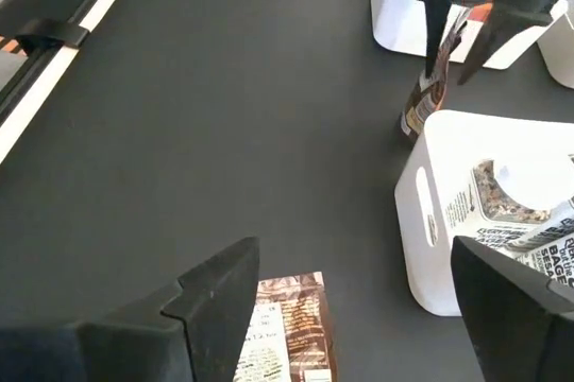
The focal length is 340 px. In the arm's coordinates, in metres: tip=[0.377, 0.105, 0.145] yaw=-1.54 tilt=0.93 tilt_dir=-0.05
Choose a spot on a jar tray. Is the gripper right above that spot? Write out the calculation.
Jar tray: pixel (441, 274)
Where the gripper would land: (306, 335)
Offset right in the image: about 0.080 m
Offset up in the image: about 0.029 m
Image right, in the arm's axes = (cos(yaw), sin(yaw)) = (cos(-1.54), sin(-1.54)) = (0.031, -1.000)
Image up, in the arm's axes = (-sin(yaw), cos(yaw)) = (1.000, 0.031)
Move = offset right * image right + offset up * image up = 0.080 * (0.031, -1.000) + 0.029 * (1.000, 0.031) = (0.031, -0.079) m
Target = tip + move = (0.377, 0.105) + (0.031, -0.079) = (0.408, 0.026) m
Length of the move = sqrt(0.031^2 + (-0.079)^2) = 0.085 m
Lined up (within 0.02 m)? 0.085 >= 0.02, so no
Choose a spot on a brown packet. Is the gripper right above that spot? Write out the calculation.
Brown packet: pixel (282, 329)
Where the gripper would land: (306, 335)
Offset right in the image: about -0.016 m
Offset up in the image: about 0.003 m
Image right, in the arm's axes = (cos(yaw), sin(yaw)) = (cos(-1.54), sin(-1.54)) = (0.031, -1.000)
Image up, in the arm's axes = (-sin(yaw), cos(yaw)) = (1.000, 0.031)
Move = offset right * image right + offset up * image up = -0.016 * (0.031, -1.000) + 0.003 * (1.000, 0.031) = (0.003, 0.016) m
Target = tip + move = (0.377, 0.105) + (0.003, 0.016) = (0.380, 0.121) m
Length of the move = sqrt(0.003^2 + 0.016^2) = 0.016 m
Lined up (within 0.02 m)? 0.016 < 0.02, so yes
